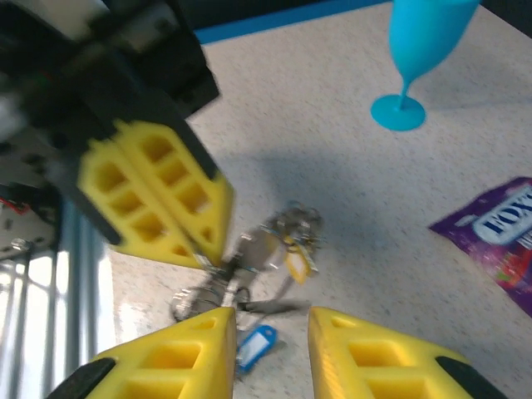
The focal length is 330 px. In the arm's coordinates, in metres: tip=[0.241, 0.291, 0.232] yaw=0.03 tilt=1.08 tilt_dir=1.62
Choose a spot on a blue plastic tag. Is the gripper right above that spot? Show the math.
Blue plastic tag: at (254, 342)
Going straight down, the gripper lands at: (281, 395)
Error right in the image ≈ -0.023 m
Error up in the image ≈ 0.042 m
Image right, in the arm's axes = (cos(yaw), sin(yaw)) = (cos(0.03), sin(0.03)) = (1.000, 0.030)
Image up, in the arm's axes = (-sin(yaw), cos(yaw)) = (-0.030, 1.000)
Move = error right × image right + error up × image up = -0.023 × (1.000, 0.030) + 0.042 × (-0.030, 1.000) = (-0.024, 0.041) m
New position = tip + move = (0.241, 0.291) + (-0.024, 0.041) = (0.217, 0.332) m
Length of the move = √((-0.024)² + 0.041²) = 0.048 m
Lined up (within 0.02 m)? 0.048 ≥ 0.02, so no
